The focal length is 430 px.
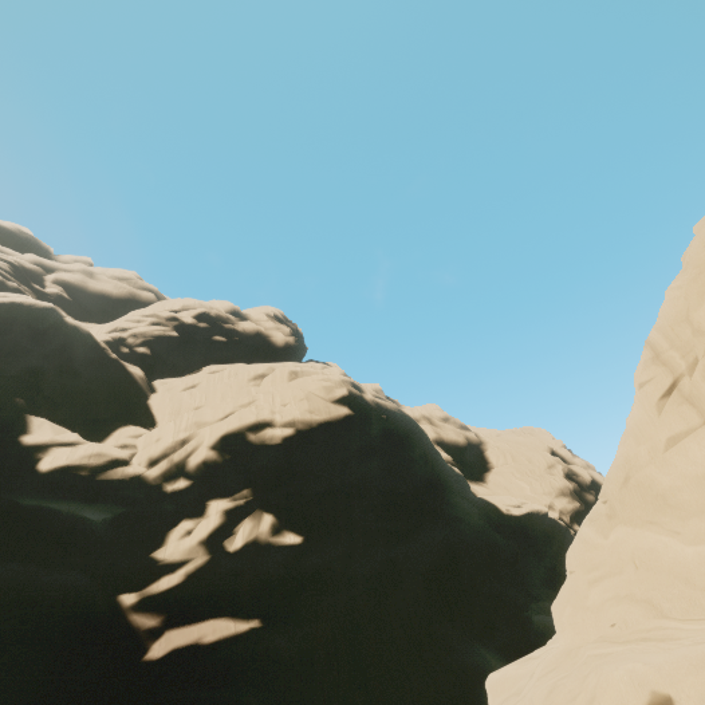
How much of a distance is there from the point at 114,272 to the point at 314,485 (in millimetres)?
60649

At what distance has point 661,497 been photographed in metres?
15.1

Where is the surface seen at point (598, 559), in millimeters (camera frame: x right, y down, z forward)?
(9012, 7576, 15750)

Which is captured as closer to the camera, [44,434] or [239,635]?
[239,635]

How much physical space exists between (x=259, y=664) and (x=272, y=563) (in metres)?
6.38

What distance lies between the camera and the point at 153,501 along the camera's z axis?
3632 cm

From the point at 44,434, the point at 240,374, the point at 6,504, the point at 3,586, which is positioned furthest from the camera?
the point at 240,374

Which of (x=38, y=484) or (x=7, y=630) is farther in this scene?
(x=38, y=484)

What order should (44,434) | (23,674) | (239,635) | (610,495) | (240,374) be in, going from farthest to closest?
(240,374)
(44,434)
(239,635)
(23,674)
(610,495)

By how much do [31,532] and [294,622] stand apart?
20.1 metres

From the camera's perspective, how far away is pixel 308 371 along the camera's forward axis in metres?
50.6

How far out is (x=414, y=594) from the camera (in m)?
41.0

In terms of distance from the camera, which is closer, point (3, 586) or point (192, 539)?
point (3, 586)

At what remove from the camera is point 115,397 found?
47.1m

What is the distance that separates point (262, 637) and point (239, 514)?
348 inches

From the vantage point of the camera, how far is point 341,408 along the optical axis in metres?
44.7

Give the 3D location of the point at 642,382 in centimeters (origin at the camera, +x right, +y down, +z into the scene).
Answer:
(1182, 123, 1720)

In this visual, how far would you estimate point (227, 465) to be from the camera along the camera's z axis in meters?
38.1

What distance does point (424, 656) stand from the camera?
3581 cm

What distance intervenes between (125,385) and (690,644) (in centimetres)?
5085

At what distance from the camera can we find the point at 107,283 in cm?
7382

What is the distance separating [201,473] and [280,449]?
270 inches

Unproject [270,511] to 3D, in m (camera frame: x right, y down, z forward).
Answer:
(-6.82, 13.17, 36.36)
